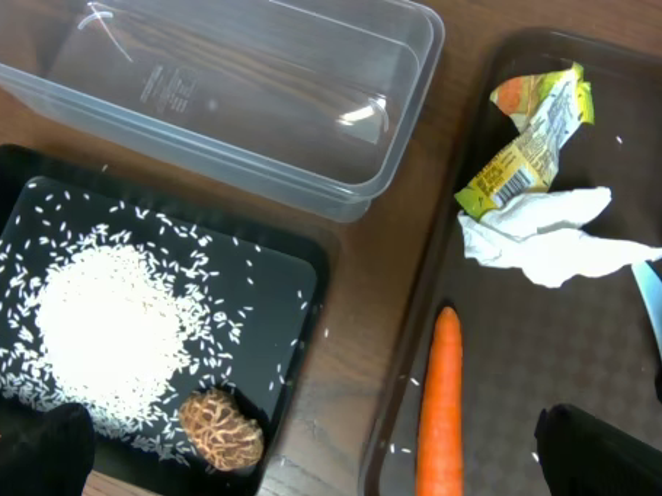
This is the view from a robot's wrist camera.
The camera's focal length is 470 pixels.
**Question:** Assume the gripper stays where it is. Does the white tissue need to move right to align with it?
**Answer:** No

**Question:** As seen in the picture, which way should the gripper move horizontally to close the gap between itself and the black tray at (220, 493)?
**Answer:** Left

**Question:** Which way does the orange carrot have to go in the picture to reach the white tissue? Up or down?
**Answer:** Up

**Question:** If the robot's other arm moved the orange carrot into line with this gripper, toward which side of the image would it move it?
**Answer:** Left

